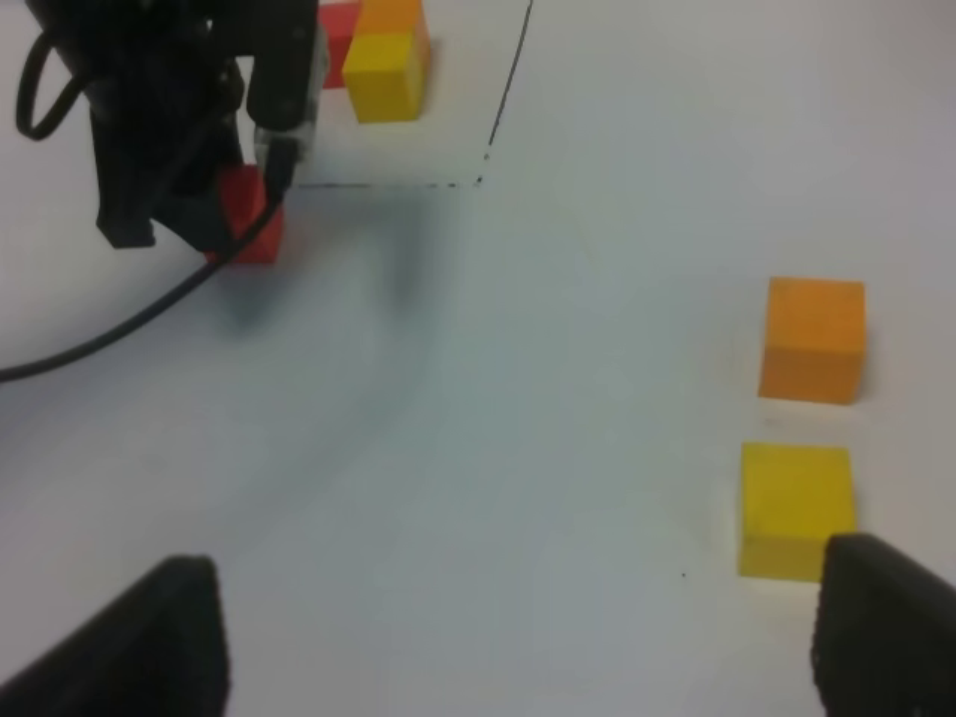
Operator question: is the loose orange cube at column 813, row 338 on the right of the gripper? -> yes
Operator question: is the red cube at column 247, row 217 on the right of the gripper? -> no
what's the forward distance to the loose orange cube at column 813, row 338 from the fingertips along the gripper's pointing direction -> 0.266 metres in the pointing direction.
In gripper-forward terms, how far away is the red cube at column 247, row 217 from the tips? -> 0.355 metres in the pointing direction.
